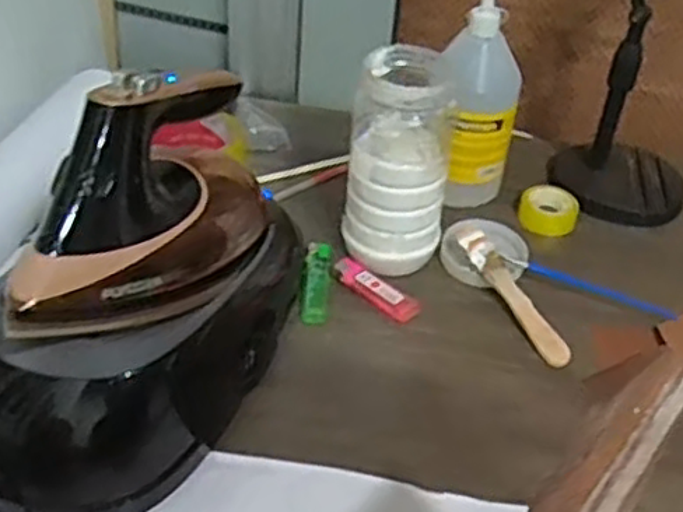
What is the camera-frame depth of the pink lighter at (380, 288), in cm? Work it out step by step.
Edge pixels: (334, 264), (414, 316)
Real size across the view: about 7.4 cm
Size in pixels = sqrt((414 - 334)^2 + (316 - 264)^2) = 95 px
Focal length: about 870 px
Depth = focal length * real size / size in pixels = 870 * 7.4 / 95 = 67.8 cm
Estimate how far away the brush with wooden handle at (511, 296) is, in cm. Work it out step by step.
Edge pixels: (465, 231), (565, 365)
Real size across the view: about 13.0 cm
Size in pixels = sqrt((565 - 465)^2 + (365 - 231)^2) = 167 px
Depth = focal length * real size / size in pixels = 870 * 13.0 / 167 = 67.7 cm
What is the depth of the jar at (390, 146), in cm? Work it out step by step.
Edge pixels: (409, 44), (385, 276)
Real size across the view: about 17.8 cm
Size in pixels = sqrt((409 - 385)^2 + (276 - 44)^2) = 233 px
Depth = focal length * real size / size in pixels = 870 * 17.8 / 233 = 66.5 cm
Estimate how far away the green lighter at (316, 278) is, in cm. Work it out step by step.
Edge pixels: (322, 242), (311, 324)
Real size across the view: about 6.4 cm
Size in pixels = sqrt((322 - 311)^2 + (324 - 242)^2) = 83 px
Depth = focal length * real size / size in pixels = 870 * 6.4 / 83 = 67.1 cm
